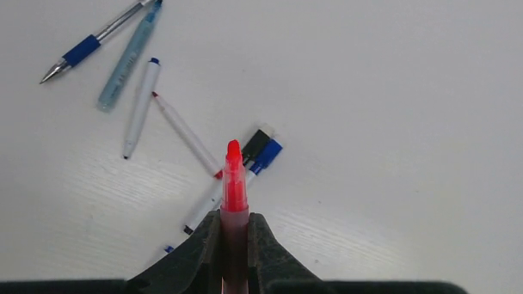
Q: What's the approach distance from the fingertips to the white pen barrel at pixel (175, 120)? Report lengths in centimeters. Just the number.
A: 13.2
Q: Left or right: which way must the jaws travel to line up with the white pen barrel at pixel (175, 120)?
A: left
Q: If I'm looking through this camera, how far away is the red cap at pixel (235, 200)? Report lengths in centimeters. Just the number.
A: 12.5
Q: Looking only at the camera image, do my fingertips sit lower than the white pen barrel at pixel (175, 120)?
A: yes
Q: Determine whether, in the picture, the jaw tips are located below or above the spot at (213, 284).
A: above
